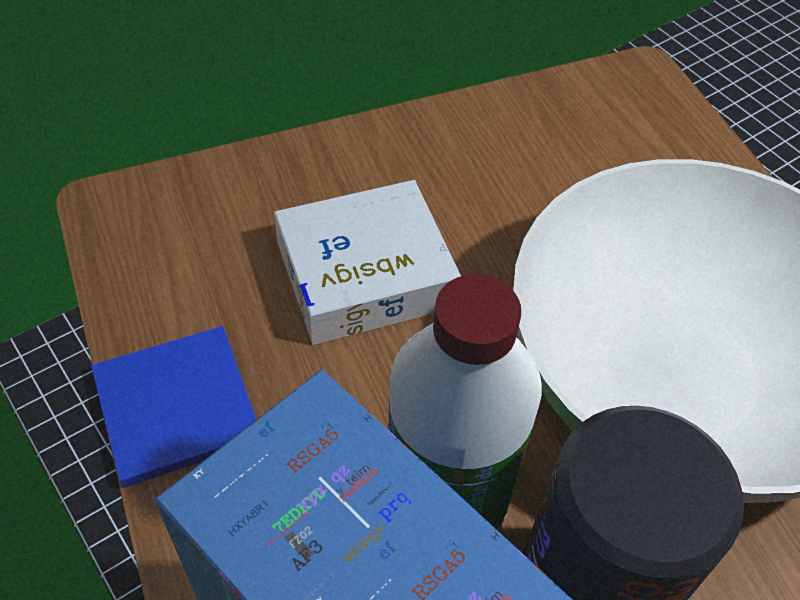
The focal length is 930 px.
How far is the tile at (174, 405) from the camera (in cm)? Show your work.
Real span ≈ 7.0 cm
Edge pixels: (106, 426), (243, 385)
Span in pixels = √((243 - 106)² + (426 - 385)²) = 143 px
Distance = focal length · real span / span in pixels = 930 · 7.0 / 143 = 45.5 cm
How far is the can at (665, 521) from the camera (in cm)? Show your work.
Real span ≈ 6.4 cm
Edge pixels: (550, 479), (731, 546)
Span in pixels = √((731 - 550)² + (546 - 479)²) = 193 px
Distance = focal length · real span / span in pixels = 930 · 6.4 / 193 = 30.8 cm
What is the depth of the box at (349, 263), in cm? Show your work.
Real span ≈ 8.6 cm
Edge pixels: (290, 279), (442, 239)
Span in pixels = √((442 - 290)² + (279 - 239)²) = 157 px
Distance = focal length · real span / span in pixels = 930 · 8.6 / 157 = 50.9 cm
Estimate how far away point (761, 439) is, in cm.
46.7
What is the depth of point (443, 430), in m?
0.340
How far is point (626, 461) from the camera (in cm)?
32.8
